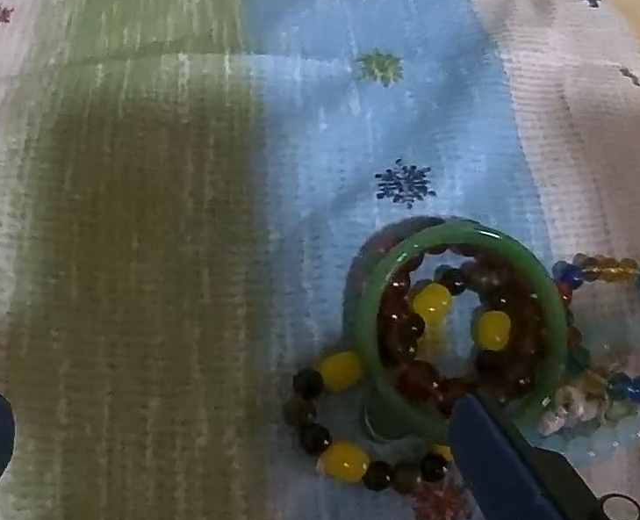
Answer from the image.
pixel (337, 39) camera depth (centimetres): 23
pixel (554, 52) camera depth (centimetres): 24
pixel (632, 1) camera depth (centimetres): 27
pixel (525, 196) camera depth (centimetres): 21
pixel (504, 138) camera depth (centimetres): 21
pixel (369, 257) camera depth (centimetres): 19
